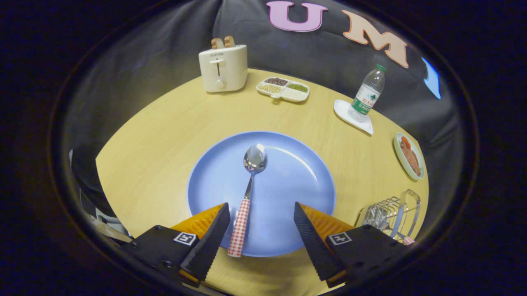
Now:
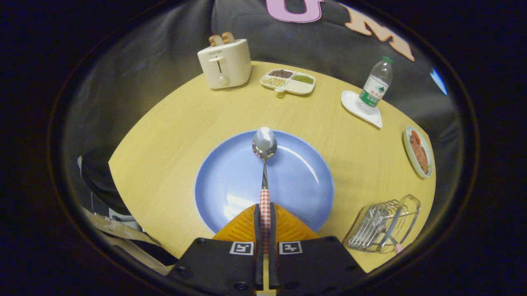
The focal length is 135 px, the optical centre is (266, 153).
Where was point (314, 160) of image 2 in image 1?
[312, 162]
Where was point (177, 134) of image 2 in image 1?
[170, 134]
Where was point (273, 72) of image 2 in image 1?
[269, 80]
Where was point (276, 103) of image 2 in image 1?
[271, 109]
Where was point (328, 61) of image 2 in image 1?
[322, 71]
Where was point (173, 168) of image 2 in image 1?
[163, 169]
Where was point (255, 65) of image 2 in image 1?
[251, 72]
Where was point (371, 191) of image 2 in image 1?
[367, 193]
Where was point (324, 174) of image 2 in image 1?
[324, 175]
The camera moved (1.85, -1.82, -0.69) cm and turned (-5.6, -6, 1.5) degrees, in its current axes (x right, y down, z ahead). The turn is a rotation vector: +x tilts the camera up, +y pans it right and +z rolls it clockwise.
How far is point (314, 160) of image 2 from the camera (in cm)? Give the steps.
Match in image 1: (312, 162)
Lens distortion: small
Corrected for the turn = (312, 162) rotated by (5.6, 6, -1.5) degrees = (328, 147)
Disparity in x = 328 − 314 = 14 px
Pixels from centre = 328 − 266 = 62 px
Depth = (focal length × move right − pixels from centre × move ahead) ÷ disparity = (135 × 1.85 − 62 × (-0.69)) ÷ 14 = (249.75 − (-42.78)) ÷ 14 = 292.53 ÷ 14 = 20.9 cm
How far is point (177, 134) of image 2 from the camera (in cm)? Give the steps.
Match in image 1: (170, 134)
Lens distortion: too large to triangulate
Depth by eye ≈ 28.0 cm
